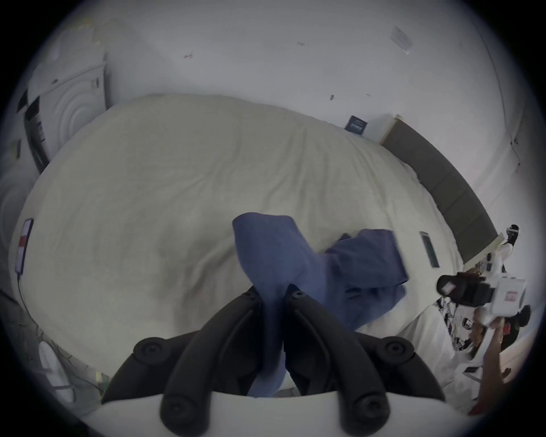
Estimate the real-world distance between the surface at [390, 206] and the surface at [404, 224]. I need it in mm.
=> 86
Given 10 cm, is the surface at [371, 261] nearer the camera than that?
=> Nope.
